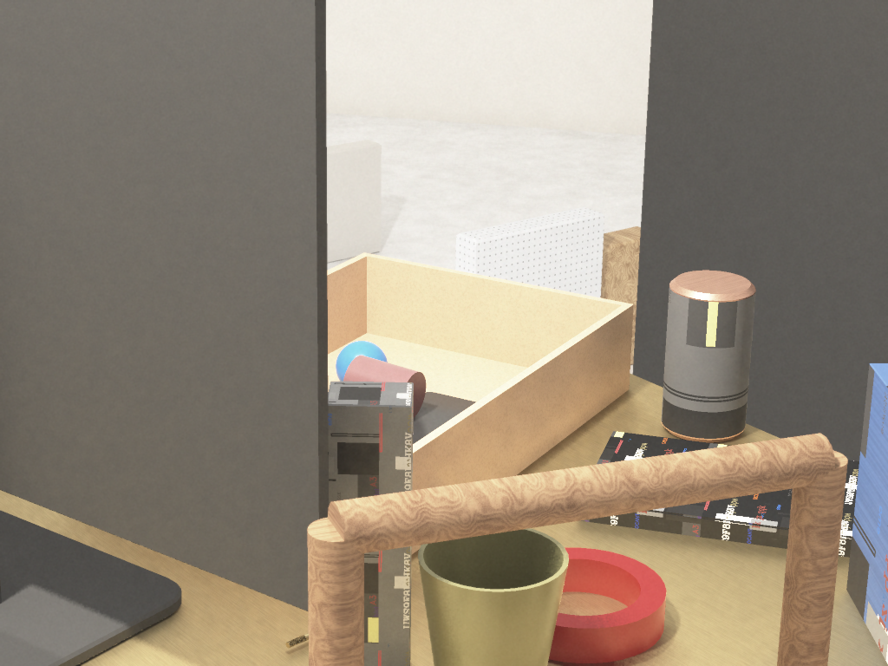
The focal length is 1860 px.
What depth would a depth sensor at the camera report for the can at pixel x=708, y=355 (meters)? 1.42 meters
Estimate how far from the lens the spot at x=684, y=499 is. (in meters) 0.92 meters
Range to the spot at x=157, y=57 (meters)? 0.95 meters
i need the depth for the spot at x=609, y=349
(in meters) 1.49 meters
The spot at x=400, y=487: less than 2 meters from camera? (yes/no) yes
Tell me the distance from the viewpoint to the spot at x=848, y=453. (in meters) 1.89 meters
